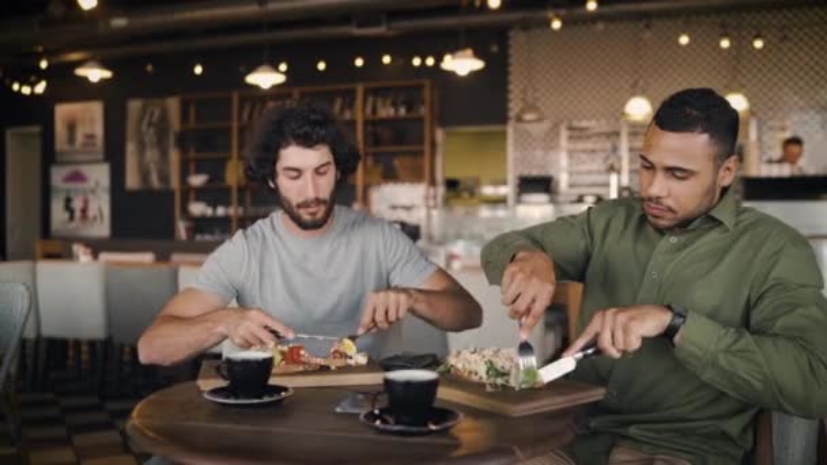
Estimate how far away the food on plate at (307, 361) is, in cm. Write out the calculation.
Edge pixels: (273, 360), (368, 356)
True size ≈ 21.7 cm
Size in the image = sqrt((368 - 273)^2 + (360 - 356)^2) = 95 px
Focal length ≈ 860 px
Distance = focal length * true size / size in the image = 860 * 21.7 / 95 = 196.4 cm
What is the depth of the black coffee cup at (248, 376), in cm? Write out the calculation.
Edge pixels: (223, 363), (273, 363)
True size ≈ 9.5 cm
Size in the image = 273 - 223 = 50 px
Distance = focal length * true size / size in the image = 860 * 9.5 / 50 = 163.4 cm
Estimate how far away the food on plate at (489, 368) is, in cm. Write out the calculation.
Edge pixels: (440, 366), (536, 372)
True size ≈ 20.5 cm
Size in the image = sqrt((536 - 440)^2 + (372 - 366)^2) = 96 px
Distance = focal length * true size / size in the image = 860 * 20.5 / 96 = 183.6 cm
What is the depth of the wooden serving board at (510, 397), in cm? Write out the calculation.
Edge pixels: (437, 392), (600, 399)
True size ≈ 32.3 cm
Size in the image = sqrt((600 - 437)^2 + (399 - 392)^2) = 163 px
Distance = focal length * true size / size in the image = 860 * 32.3 / 163 = 170.4 cm
